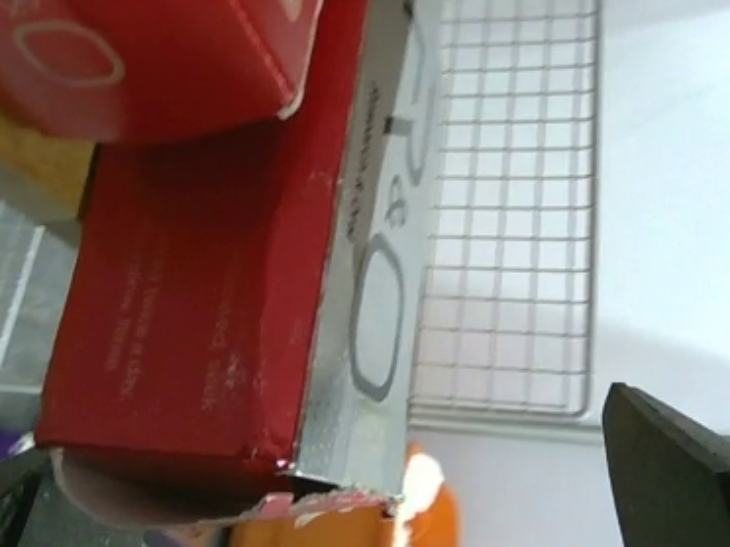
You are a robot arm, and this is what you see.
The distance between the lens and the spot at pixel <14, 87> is 88 millimetres.
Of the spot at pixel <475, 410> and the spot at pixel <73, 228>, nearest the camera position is the spot at pixel <73, 228>.
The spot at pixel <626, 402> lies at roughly 132 millimetres from the camera.
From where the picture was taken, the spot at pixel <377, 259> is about 108 millimetres away.
